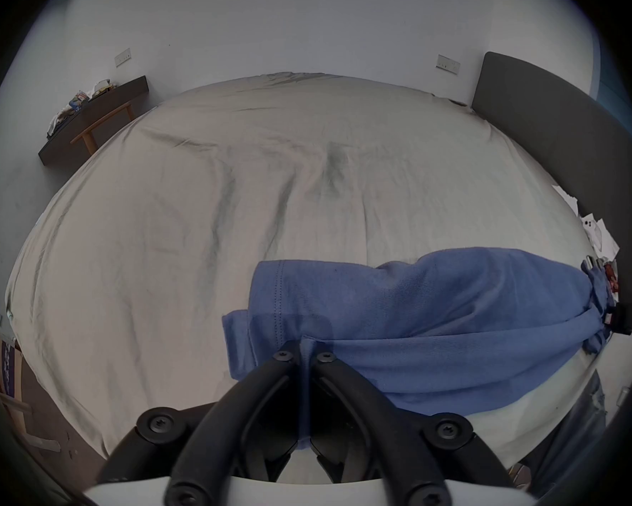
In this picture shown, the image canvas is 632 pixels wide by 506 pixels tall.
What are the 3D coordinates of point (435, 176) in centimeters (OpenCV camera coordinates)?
(17.2, -10.9, 24.6)

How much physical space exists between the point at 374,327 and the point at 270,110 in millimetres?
482

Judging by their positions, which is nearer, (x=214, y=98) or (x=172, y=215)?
(x=172, y=215)

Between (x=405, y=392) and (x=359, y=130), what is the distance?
381 millimetres

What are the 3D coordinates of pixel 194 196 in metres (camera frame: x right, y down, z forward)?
(-0.139, -0.065, 0.200)

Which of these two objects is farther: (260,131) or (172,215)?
(260,131)

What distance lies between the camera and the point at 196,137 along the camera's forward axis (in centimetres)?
30.5

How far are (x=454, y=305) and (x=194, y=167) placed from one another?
1.107 ft

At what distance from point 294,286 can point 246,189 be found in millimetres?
134

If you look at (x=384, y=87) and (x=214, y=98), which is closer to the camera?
(x=214, y=98)

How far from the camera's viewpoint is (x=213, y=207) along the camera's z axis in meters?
0.188

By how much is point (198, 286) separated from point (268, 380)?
0.106 metres

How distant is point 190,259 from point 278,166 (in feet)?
0.493

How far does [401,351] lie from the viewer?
11.0cm

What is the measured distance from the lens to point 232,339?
114 millimetres

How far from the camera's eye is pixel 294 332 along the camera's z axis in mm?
111

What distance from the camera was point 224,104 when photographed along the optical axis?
463mm

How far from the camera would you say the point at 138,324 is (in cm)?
11.7

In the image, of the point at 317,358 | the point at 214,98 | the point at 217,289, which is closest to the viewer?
the point at 317,358

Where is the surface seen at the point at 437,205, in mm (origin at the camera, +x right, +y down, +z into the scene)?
(143, -56, 208)

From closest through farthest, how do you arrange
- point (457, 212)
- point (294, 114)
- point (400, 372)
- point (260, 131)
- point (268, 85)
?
point (400, 372)
point (457, 212)
point (260, 131)
point (294, 114)
point (268, 85)

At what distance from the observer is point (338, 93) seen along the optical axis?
53.7 cm

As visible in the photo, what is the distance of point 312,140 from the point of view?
0.283 metres
